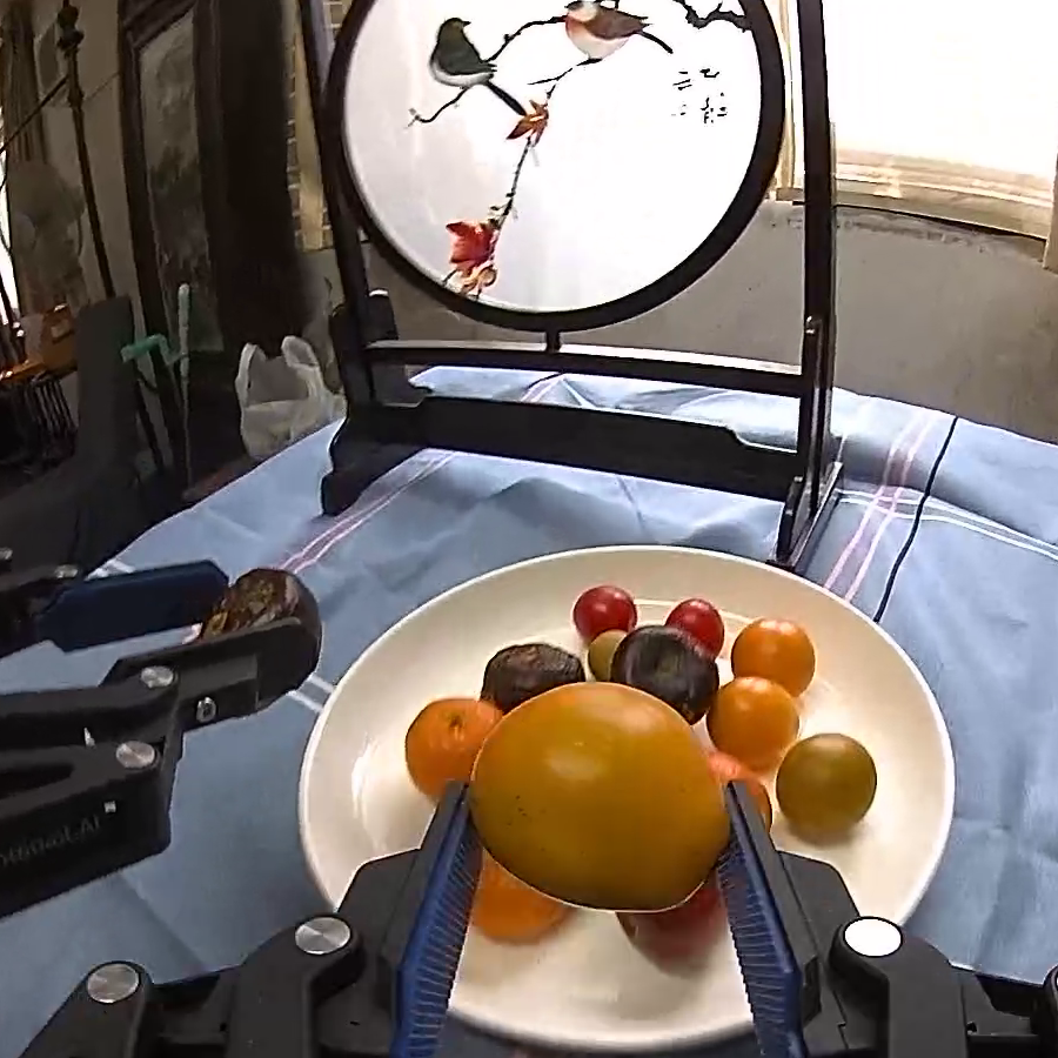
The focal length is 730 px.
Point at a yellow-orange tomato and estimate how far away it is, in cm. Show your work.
Position in the image: (775, 651)
Edges: (736, 638), (815, 667)
Size in the image = sqrt((815 - 736)**2 + (667 - 638)**2) = 84 px
Physical size ~ 3.6 cm
Distance from the camera = focal length * physical size / size in the image = 730 * 3.6 / 84 = 31.3 cm
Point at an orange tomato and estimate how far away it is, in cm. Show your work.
Position in the image: (449, 731)
Edges: (420, 789), (467, 698)
Size in the image = sqrt((467 - 420)**2 + (789 - 698)**2) = 102 px
Physical size ~ 4.0 cm
Distance from the camera = focal length * physical size / size in the image = 730 * 4.0 / 102 = 28.6 cm
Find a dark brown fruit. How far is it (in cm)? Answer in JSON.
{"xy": [521, 673], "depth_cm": 30.9}
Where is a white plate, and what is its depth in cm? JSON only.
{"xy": [580, 986], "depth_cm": 21.7}
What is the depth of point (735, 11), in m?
0.274
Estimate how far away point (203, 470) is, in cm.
165.2
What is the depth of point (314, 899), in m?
0.255
